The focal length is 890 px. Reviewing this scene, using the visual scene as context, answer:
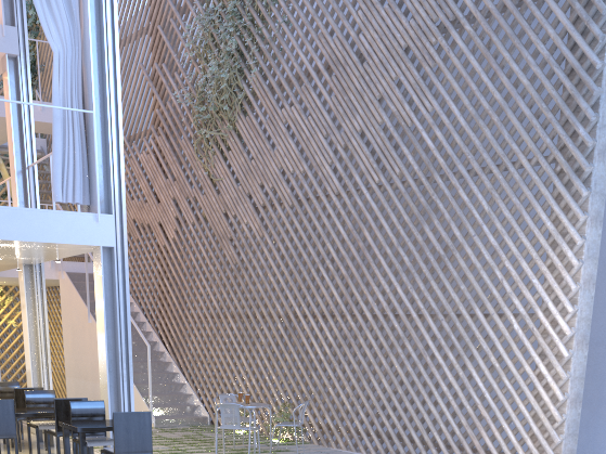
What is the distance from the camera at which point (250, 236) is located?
24.6ft

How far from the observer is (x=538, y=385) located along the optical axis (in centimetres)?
505

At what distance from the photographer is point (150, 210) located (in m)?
8.89

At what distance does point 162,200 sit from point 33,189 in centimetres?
171

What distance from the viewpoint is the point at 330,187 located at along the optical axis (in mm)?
6740

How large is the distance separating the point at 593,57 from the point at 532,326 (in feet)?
4.10

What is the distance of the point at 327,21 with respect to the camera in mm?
6987

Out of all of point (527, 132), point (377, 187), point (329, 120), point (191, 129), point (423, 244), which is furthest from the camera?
point (191, 129)

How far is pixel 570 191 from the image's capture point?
16.9ft

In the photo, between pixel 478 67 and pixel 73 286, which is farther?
pixel 73 286

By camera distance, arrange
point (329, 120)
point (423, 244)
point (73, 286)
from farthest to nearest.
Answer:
point (73, 286) > point (329, 120) > point (423, 244)

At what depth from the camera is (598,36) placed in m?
5.08

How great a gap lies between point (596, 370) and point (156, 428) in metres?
3.55

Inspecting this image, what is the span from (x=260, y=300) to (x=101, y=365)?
211cm

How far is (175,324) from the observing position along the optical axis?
8.46 metres

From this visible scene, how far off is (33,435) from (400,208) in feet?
10.5

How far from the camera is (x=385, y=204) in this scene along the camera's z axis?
6247mm

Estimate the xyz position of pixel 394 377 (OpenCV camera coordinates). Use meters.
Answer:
(0.60, 0.90, 6.02)

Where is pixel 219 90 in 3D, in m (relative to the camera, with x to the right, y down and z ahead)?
(-0.64, -0.94, 7.94)

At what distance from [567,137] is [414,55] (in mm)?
1387

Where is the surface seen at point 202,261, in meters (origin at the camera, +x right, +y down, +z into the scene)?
(-0.84, 0.27, 8.10)

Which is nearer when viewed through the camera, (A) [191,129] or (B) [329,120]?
(B) [329,120]
